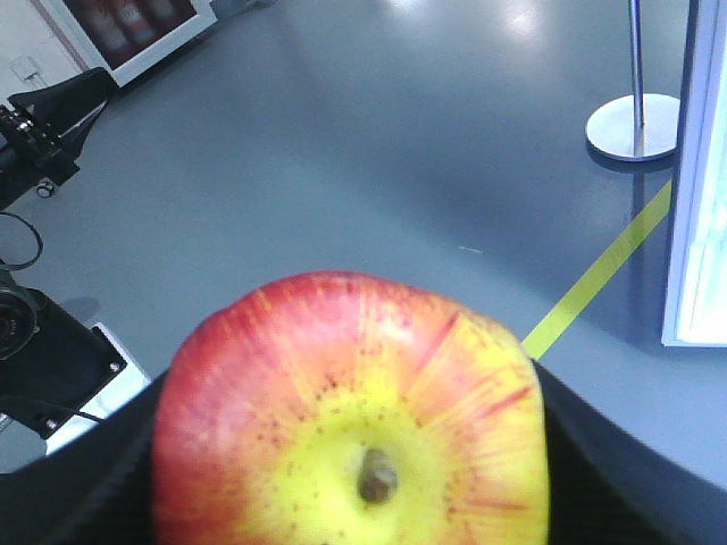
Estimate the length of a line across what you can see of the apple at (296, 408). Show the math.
Physical size ≈ 6.0 cm
Opposite edges: (158, 408), (542, 408)
Size in the image = 542 − 158 = 384 px
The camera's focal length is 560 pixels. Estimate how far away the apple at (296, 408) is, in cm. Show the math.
Distance = focal length × physical size ÷ size in the image = 560 × 6.0 ÷ 384 = 8.8 cm
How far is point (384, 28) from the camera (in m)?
2.670
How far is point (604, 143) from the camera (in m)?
1.612
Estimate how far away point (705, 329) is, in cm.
104.8
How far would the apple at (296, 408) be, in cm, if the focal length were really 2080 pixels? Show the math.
Distance = focal length × physical size ÷ size in the image = 2080 × 6.0 ÷ 384 = 32.5 cm
